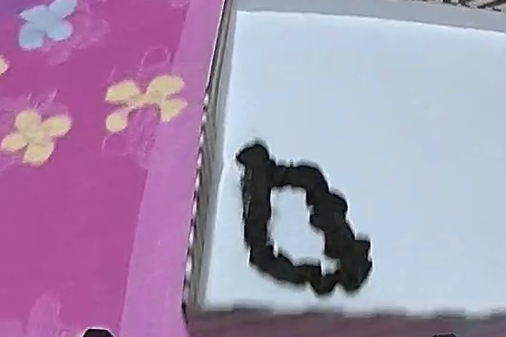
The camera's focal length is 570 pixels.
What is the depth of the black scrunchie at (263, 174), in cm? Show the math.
True span ≈ 4.3 cm
Edge pixels: (244, 223), (346, 213)
Apparent span = √((346 - 244)² + (223 - 213)²) = 102 px
Depth = focal length · true span / apparent span = 570 · 4.3 / 102 = 24.0 cm
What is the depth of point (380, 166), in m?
0.266
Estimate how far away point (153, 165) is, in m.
0.263
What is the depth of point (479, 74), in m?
0.314
